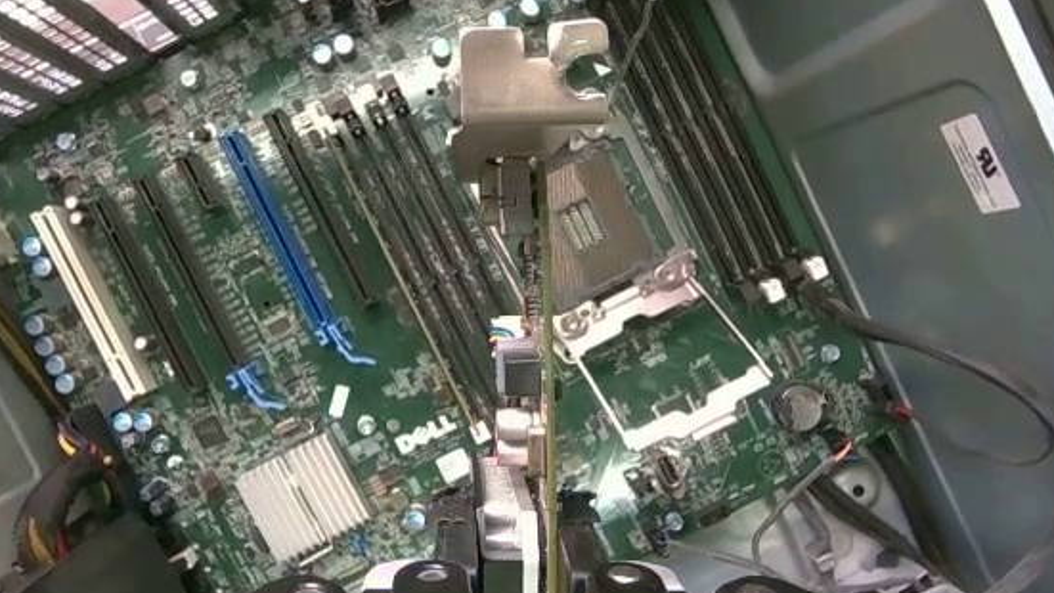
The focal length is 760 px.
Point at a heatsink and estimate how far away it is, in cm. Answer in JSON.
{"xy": [303, 500], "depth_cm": 31.8}
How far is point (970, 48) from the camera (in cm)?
20.0
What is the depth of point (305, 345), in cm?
32.1
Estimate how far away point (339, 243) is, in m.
0.313
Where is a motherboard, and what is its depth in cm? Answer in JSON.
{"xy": [261, 270], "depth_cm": 32.0}
